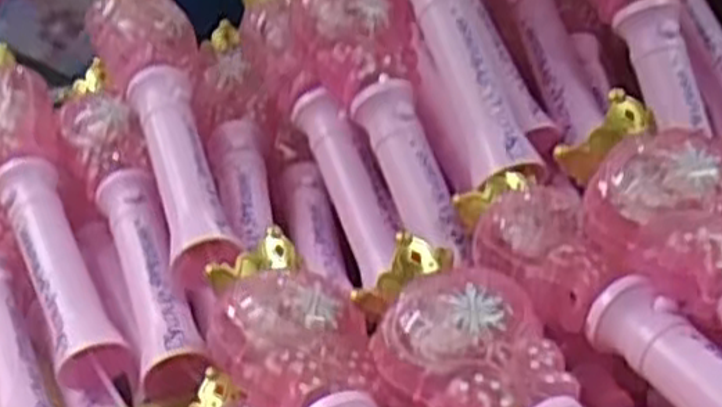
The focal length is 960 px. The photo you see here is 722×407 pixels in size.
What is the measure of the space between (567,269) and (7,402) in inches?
14.29

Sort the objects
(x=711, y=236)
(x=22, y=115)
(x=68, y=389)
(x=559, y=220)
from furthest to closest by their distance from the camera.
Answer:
(x=22, y=115) → (x=68, y=389) → (x=559, y=220) → (x=711, y=236)

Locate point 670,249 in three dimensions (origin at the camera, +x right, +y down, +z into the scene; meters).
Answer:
(0.164, 0.025, 0.514)

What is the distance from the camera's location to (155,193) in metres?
0.69

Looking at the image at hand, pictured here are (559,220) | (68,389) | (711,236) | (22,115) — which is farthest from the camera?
(22,115)

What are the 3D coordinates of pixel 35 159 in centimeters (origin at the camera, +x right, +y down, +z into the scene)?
(-24.5, -3.3, 72.0)

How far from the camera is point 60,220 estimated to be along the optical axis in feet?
2.28

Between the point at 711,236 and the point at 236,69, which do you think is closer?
the point at 711,236

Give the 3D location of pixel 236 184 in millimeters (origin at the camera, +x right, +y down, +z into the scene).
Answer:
(-93, -14, 714)

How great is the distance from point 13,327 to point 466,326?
0.33 meters

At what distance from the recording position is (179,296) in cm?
64.2

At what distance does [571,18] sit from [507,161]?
246 mm

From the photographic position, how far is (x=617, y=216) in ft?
1.75

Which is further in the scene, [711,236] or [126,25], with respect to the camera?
[126,25]

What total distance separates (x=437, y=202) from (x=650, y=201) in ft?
0.52

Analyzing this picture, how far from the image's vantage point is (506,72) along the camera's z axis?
717 millimetres

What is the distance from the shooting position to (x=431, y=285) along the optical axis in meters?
0.53

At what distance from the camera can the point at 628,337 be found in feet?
1.73

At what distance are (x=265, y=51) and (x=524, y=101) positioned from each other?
0.21 metres

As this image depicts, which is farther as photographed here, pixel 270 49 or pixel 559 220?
pixel 270 49

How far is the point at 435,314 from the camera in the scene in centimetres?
51.6

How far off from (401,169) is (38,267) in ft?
0.86

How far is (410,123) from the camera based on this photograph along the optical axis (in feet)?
2.21
